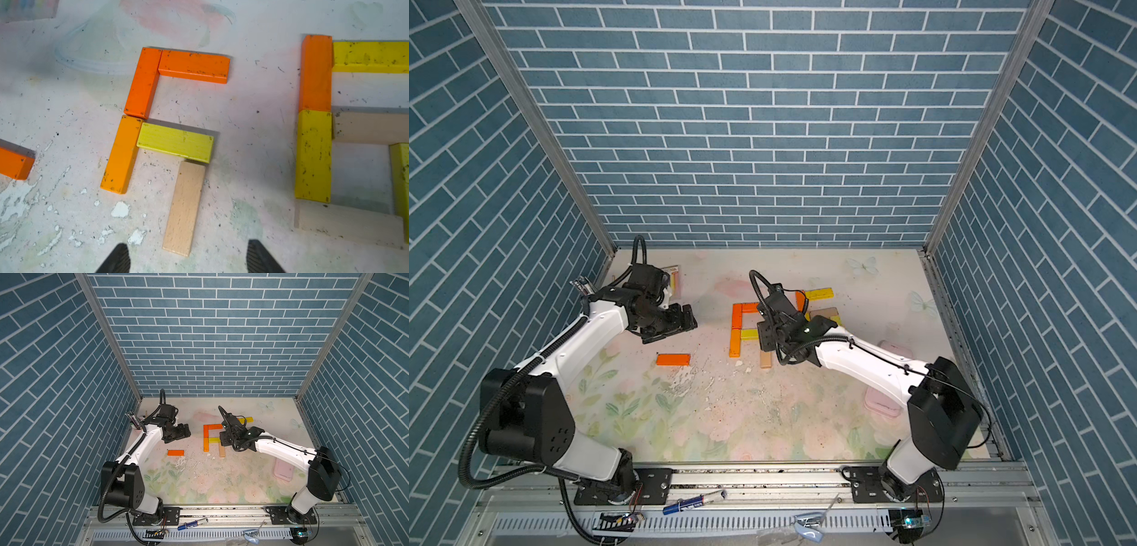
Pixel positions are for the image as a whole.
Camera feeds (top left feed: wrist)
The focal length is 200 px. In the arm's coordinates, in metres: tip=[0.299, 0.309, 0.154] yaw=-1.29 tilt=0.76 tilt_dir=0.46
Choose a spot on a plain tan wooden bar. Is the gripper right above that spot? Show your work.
Plain tan wooden bar: at (183, 208)
Spot straight below the gripper: (205, 218)
Gap right in the image ~ -0.023 m
Gap up in the image ~ 0.011 m
Image right, in the arm's axes = (cos(yaw), sin(yaw)) = (cos(-1.29), sin(-1.29)) = (0.277, -0.961)
Image up, in the arm's axes = (-sin(yaw), cos(yaw)) = (0.961, 0.277)
Move = gap right * image right + gap up * image up = -0.023 * (0.277, -0.961) + 0.011 * (0.961, 0.277) = (0.004, 0.025) m
Target = tip + move = (0.299, 0.309) + (0.004, 0.025) = (0.303, 0.334) m
Distance to move = sqrt(0.004**2 + 0.025**2) = 0.025 m
Lined up (within 0.02 m)? 0.025 >= 0.02, so no
